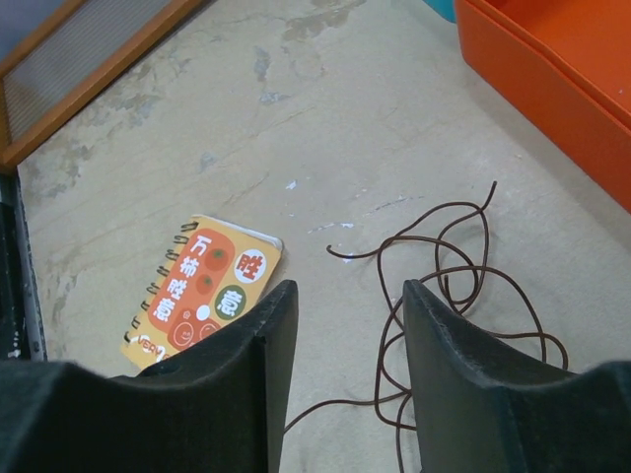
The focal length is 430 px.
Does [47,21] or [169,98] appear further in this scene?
[47,21]

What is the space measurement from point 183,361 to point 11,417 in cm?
4.8

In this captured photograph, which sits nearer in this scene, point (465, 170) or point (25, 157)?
point (465, 170)

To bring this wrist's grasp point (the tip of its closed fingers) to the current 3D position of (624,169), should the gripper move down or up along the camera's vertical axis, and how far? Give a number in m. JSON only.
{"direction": "up", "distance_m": 0.048}

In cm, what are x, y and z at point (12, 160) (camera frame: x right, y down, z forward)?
(-30.1, -7.6, 45.3)

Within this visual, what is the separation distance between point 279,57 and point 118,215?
0.598 feet

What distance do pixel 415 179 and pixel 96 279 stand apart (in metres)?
0.25

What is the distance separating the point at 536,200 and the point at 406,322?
0.417 feet

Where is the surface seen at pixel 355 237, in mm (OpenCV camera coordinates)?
(25, 1, 259)

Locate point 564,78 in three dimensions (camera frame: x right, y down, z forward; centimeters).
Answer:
(11.2, -7.1, 18.4)

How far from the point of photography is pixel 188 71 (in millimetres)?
396

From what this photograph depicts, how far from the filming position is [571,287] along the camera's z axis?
7.74 inches

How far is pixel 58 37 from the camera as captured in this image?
1.709 ft

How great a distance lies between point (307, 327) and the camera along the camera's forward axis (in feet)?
0.82

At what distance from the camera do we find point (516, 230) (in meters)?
0.22

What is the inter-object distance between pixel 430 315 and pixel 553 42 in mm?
231

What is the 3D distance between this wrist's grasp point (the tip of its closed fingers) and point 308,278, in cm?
11.5

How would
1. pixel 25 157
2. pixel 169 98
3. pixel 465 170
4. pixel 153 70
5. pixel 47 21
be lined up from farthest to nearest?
1. pixel 47 21
2. pixel 25 157
3. pixel 153 70
4. pixel 169 98
5. pixel 465 170

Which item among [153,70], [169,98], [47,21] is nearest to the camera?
[169,98]

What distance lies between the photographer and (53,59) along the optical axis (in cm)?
50.4

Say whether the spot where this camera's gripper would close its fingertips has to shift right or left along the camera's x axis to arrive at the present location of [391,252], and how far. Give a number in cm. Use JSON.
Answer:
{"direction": "right", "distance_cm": 3.2}

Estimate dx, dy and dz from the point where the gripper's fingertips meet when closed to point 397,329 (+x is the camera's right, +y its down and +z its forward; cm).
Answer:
(3.2, 3.2, 7.7)

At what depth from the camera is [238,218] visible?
305 millimetres

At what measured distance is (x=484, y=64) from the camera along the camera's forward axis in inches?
9.74

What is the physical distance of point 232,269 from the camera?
0.910 ft

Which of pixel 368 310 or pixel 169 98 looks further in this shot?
pixel 169 98

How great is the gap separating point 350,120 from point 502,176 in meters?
0.11
